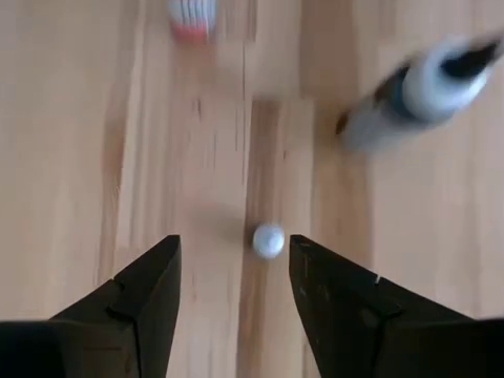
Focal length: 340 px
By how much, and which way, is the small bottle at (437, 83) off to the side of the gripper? Looks like 3 in to the right.
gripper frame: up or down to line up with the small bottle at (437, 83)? Move the gripper up.
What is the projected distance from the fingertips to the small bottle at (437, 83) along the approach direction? About 2 in.
